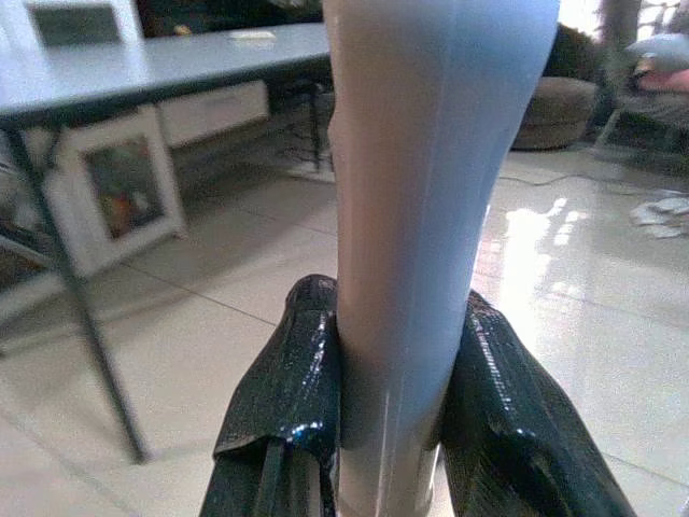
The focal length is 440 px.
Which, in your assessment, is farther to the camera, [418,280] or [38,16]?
[38,16]

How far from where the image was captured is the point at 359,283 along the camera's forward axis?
0.204 feet

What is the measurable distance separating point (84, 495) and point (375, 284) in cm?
95.6

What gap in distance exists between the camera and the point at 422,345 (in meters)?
0.064

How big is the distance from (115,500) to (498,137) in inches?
37.25

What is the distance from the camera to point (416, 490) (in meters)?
0.088

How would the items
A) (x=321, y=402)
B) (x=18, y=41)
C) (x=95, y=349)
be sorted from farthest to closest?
(x=18, y=41) > (x=95, y=349) > (x=321, y=402)

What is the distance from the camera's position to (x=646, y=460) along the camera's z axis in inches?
32.15

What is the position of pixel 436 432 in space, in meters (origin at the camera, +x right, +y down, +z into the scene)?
(0.016, 0.031, 0.077)

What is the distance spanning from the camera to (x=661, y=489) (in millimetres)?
779

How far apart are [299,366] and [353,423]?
2.1 centimetres

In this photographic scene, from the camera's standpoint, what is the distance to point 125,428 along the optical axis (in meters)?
0.770

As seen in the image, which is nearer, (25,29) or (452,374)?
(452,374)

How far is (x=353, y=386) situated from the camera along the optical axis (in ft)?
0.232

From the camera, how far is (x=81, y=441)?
2.808 ft

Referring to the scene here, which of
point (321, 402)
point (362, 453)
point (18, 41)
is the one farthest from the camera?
point (18, 41)

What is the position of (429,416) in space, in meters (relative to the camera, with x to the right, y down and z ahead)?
(0.013, 0.026, 0.073)

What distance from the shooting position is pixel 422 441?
0.076m

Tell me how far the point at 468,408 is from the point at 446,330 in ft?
0.037

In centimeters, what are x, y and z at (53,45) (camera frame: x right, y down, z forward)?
(-68.0, -49.5, 101.3)

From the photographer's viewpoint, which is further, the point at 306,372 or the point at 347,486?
the point at 347,486
